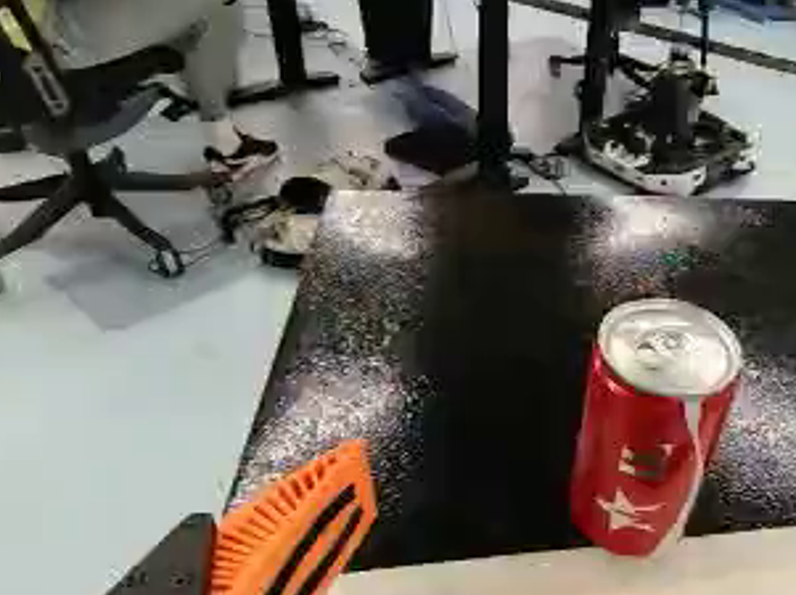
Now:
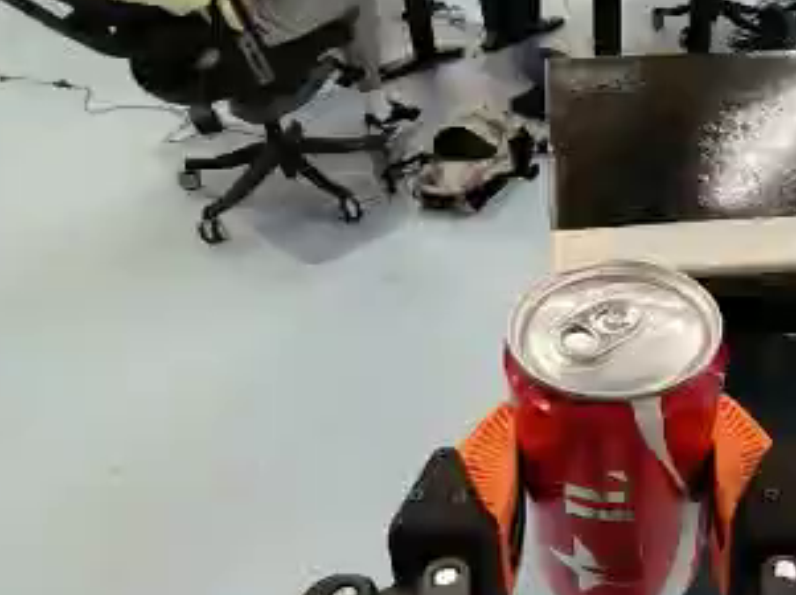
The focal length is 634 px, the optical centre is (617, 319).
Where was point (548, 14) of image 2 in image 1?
[439, 49]
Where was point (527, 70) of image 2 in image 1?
[409, 107]
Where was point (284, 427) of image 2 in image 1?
[33, 556]
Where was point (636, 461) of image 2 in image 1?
moved
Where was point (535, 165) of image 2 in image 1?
hidden
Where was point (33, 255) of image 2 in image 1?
out of view
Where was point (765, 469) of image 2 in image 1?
moved
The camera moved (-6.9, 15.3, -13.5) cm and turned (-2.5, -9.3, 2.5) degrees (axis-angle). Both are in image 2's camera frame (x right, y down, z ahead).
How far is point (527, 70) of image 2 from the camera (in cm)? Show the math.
In image 1: (409, 107)
Lens distortion: small
With the camera's turn undone = (409, 107) rotated by (2.5, 9.3, -2.5) degrees = (507, 92)
Shift in y = 92 − 70 = 22 px
Pixels from centre = 92 − 319 = -227 px
Depth = (focal length × move down − pixels from centre × move ahead) ÷ shift = (634 × 15.3 − (-227) × (-13.5)) ÷ 22 = (9700.2 − 3064.5) ÷ 22 = 6635.7 ÷ 22 = 301.6 cm
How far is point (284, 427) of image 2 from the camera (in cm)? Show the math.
In image 1: (33, 556)
Lens distortion: too large to triangulate
Estimated depth ≈ 130.8 cm
